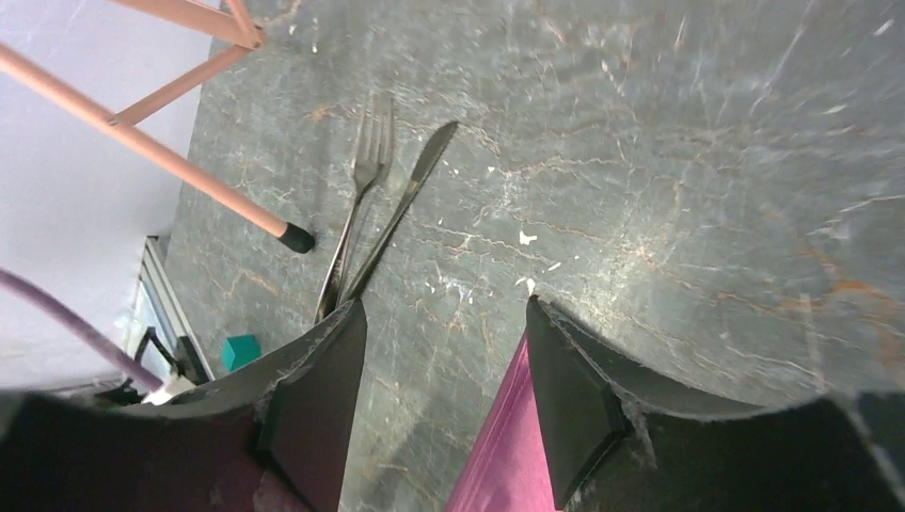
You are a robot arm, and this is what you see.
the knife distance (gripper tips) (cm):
16.7
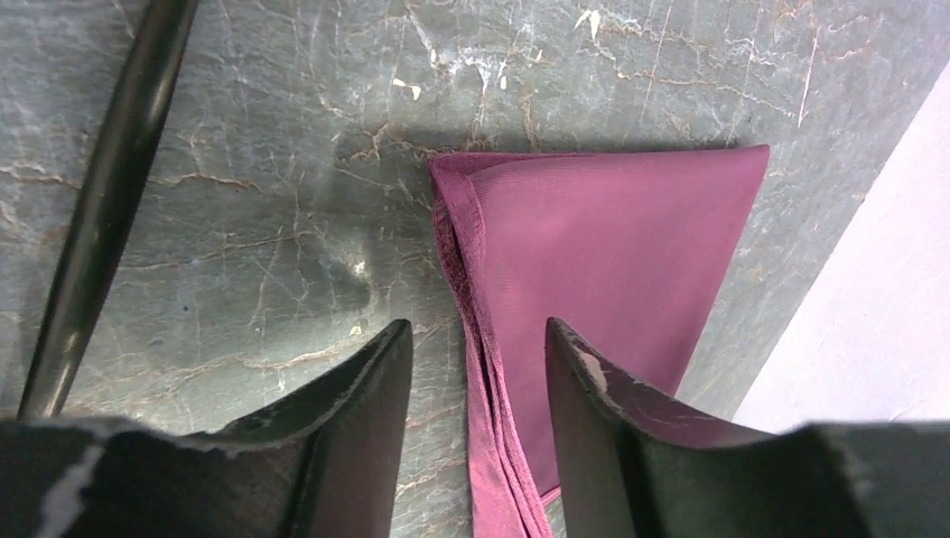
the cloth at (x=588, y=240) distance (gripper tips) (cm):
7.4
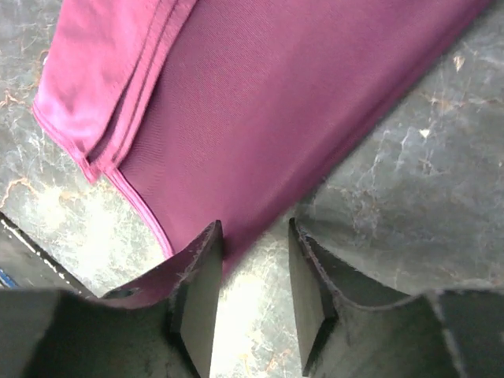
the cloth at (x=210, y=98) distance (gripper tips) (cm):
6.3
